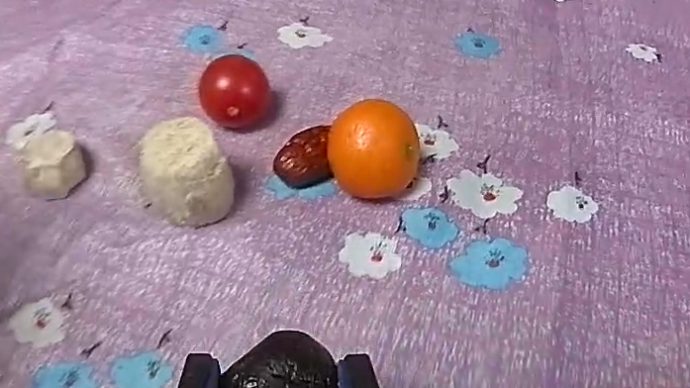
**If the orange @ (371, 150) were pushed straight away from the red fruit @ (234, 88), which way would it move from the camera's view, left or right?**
right

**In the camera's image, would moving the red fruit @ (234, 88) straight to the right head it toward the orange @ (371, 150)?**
yes

